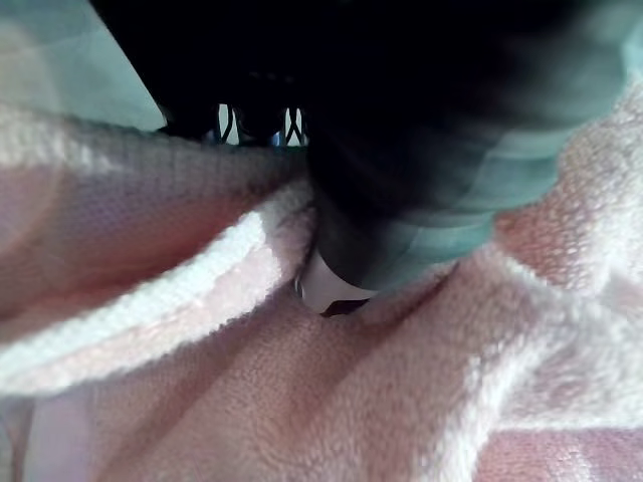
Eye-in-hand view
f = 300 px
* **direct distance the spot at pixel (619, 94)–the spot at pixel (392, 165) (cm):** 3.8
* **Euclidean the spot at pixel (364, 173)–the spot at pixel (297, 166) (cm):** 3.8
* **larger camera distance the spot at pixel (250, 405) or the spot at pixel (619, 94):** spot at pixel (250, 405)
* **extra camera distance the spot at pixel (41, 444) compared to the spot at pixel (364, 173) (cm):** 3.7
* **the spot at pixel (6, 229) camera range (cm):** 11.3
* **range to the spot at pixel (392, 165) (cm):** 6.0
